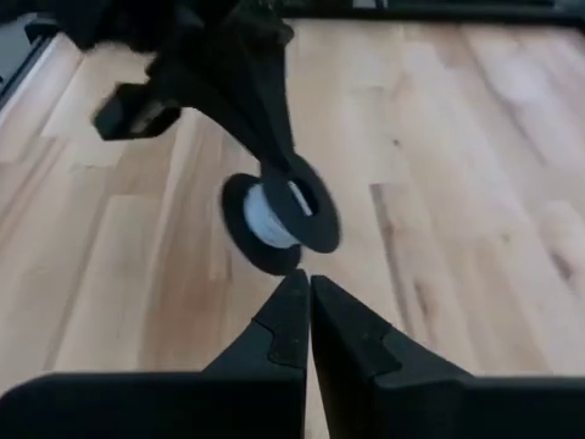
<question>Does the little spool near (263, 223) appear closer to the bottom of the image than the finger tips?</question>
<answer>no</answer>
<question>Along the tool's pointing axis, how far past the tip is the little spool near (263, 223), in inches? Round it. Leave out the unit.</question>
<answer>4</answer>
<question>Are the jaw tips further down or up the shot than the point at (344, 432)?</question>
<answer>up</answer>
